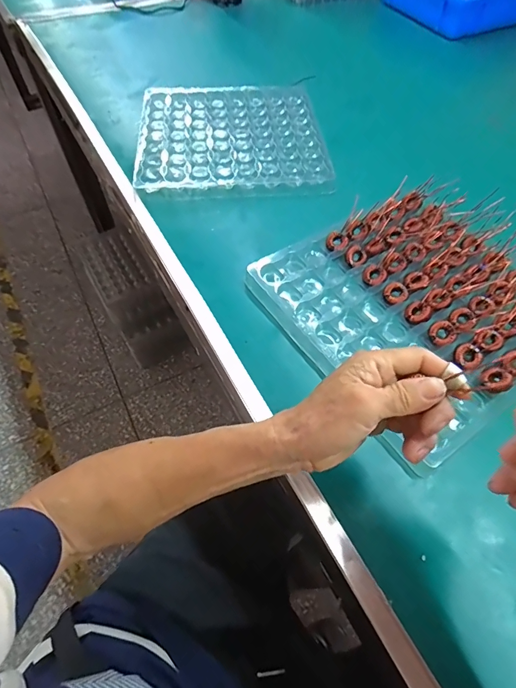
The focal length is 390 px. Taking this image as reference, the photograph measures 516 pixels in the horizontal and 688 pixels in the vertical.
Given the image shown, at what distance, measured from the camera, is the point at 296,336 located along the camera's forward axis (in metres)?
0.42

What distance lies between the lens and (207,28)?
3.179 ft

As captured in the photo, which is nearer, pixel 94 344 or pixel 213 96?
pixel 213 96

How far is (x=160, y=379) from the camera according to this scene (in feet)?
3.87

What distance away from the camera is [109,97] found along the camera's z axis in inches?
27.87

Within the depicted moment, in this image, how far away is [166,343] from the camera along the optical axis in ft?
4.11

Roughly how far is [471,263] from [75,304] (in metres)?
1.23

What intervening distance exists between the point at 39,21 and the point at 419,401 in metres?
1.21

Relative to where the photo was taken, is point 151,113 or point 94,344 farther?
point 94,344

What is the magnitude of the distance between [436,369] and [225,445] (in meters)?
0.16

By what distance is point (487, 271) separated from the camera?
0.46m

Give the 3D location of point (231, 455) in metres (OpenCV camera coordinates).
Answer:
(-0.020, 0.083, 0.290)

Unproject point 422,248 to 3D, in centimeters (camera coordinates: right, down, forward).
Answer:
(20.3, -11.8, 48.0)

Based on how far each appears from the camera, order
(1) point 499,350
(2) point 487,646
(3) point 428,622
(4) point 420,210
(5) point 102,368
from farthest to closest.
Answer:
(5) point 102,368 → (4) point 420,210 → (1) point 499,350 → (3) point 428,622 → (2) point 487,646

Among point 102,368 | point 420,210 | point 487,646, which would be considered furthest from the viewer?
point 102,368

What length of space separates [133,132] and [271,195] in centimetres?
26.2

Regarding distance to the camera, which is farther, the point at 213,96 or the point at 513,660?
the point at 213,96

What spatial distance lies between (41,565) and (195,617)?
0.19 metres

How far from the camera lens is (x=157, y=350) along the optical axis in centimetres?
123.3

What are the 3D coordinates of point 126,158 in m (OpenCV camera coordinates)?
(-0.203, -0.288, 0.605)

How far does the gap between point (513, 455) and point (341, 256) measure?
0.30m

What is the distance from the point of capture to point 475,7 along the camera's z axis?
810mm

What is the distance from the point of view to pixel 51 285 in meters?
1.36
